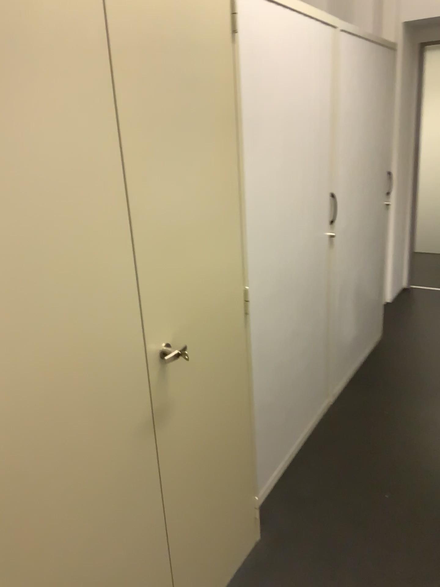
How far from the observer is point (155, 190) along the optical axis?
112 cm

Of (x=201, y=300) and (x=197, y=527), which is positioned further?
(x=197, y=527)

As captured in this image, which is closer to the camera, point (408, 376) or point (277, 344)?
point (277, 344)

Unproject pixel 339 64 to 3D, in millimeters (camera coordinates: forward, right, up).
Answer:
(2178, 535, 992)

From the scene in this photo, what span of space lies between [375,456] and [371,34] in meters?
2.16

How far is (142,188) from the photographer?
1.08 m

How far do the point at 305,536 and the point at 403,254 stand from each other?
3.10m

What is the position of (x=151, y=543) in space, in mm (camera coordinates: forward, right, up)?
(1265, -175, -663)

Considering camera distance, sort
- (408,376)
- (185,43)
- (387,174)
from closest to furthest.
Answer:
(185,43), (408,376), (387,174)

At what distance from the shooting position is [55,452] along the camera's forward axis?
0.96 m

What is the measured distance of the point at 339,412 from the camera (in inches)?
102

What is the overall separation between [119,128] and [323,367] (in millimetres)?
1872

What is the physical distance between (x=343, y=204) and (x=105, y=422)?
1816 millimetres

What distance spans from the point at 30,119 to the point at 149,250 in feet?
1.29

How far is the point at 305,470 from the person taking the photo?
85.7 inches

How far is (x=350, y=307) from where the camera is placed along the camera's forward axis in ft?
9.22

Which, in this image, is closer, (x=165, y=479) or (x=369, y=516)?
(x=165, y=479)

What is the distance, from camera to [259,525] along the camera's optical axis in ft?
6.17

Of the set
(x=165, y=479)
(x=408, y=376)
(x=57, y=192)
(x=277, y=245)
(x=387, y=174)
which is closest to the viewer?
(x=57, y=192)

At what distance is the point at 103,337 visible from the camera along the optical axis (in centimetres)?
103

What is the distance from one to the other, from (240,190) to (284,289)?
2.12 feet

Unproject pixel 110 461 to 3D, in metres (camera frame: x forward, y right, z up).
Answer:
(1.10, -0.24, -0.39)

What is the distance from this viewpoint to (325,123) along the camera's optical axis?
7.01 ft
